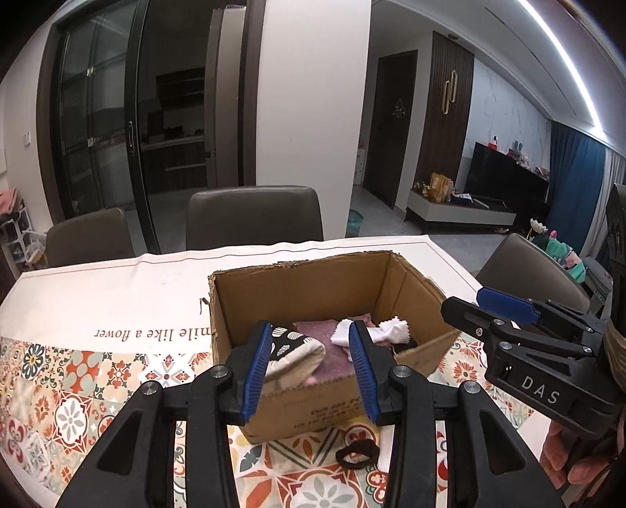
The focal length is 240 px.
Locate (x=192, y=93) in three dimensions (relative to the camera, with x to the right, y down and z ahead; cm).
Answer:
(-159.0, -233.2, 234.0)

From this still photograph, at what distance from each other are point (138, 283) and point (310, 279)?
401 millimetres

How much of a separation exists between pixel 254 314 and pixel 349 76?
4.417ft

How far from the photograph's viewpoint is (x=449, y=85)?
163.1 cm

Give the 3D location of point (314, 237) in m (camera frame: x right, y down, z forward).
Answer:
(0.012, -0.079, 0.663)

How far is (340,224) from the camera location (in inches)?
62.04

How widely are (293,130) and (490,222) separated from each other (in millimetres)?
2744

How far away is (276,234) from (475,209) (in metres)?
2.627

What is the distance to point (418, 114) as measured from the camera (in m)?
2.042

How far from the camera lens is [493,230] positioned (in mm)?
2721

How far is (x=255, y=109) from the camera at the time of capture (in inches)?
40.56

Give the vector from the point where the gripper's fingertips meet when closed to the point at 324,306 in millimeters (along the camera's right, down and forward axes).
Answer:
(19, 20, 190)

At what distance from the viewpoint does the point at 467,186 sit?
2394 mm

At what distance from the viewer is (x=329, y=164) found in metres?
1.312

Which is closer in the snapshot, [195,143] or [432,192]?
[432,192]

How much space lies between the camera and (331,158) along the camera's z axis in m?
1.293

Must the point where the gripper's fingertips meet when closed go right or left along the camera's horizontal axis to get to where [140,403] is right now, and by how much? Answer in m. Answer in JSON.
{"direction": "left", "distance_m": 0.056}

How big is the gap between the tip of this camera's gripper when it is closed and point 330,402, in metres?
0.097

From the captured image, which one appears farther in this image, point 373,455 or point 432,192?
point 432,192

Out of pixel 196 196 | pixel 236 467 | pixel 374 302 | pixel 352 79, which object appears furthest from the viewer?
pixel 352 79

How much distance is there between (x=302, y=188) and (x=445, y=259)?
44.6 centimetres

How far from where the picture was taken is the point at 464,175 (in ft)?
7.871

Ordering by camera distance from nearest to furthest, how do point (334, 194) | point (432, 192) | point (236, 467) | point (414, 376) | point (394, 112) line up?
point (414, 376) → point (236, 467) → point (334, 194) → point (432, 192) → point (394, 112)

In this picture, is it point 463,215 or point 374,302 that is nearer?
point 374,302

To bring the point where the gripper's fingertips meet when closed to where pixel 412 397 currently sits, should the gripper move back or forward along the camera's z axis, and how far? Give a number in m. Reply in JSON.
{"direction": "back", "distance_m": 0.067}

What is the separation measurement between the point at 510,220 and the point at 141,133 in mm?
5542

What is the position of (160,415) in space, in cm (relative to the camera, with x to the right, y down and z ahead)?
(-4.8, 4.8, 5.5)
